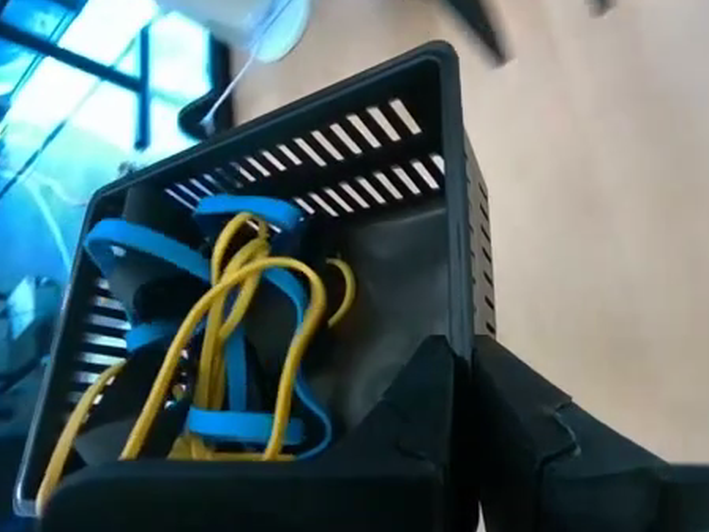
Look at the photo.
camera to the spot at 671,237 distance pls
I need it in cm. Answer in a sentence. Relative to the camera, the spot at 671,237 sits at a depth of 28.5 centimetres.
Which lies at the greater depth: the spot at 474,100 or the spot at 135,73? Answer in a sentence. Between the spot at 474,100 and the spot at 135,73, the one lying at greater depth is the spot at 135,73.
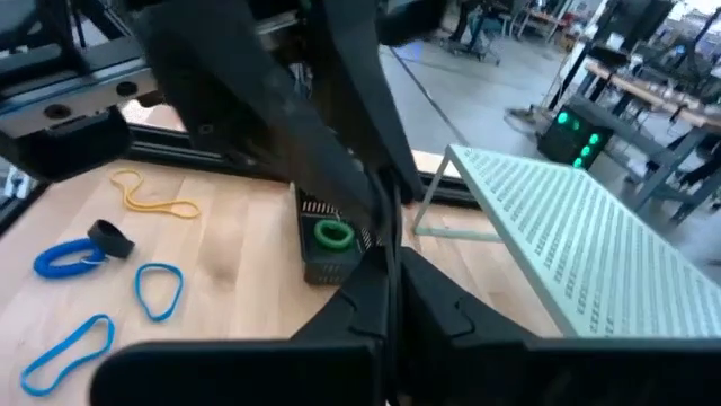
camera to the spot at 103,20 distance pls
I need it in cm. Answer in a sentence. Relative to the camera, the spot at 103,20 sits at a depth of 41.6 centimetres.
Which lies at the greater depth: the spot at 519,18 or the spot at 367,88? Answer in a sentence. Between the spot at 519,18 and the spot at 367,88, the one lying at greater depth is the spot at 519,18.
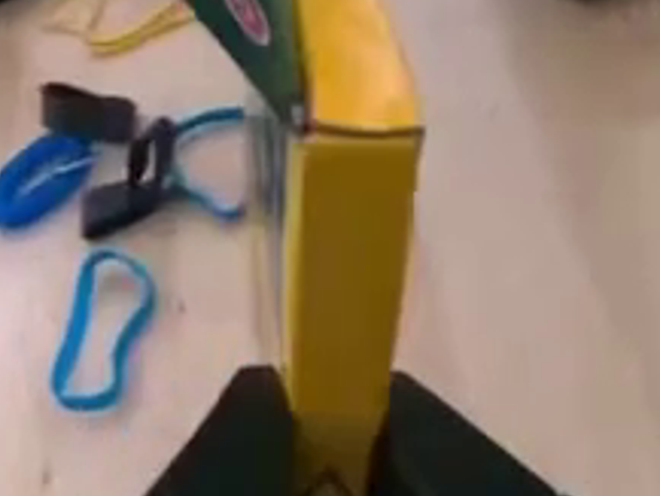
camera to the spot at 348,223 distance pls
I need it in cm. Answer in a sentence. Relative to the camera, the spot at 348,223 sits at a depth of 8.2 centimetres.
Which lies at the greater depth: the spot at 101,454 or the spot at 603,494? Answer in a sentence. Between the spot at 101,454 and the spot at 603,494, the one lying at greater depth is the spot at 101,454.
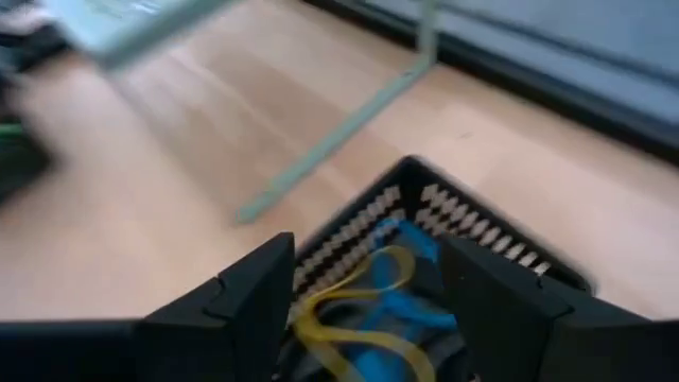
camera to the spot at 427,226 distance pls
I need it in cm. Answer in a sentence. Relative to the camera, the spot at 427,226 sits at a depth of 22.1 centimetres.
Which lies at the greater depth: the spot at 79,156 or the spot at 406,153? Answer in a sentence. Between the spot at 79,156 and the spot at 406,153, the one lying at greater depth is the spot at 79,156.
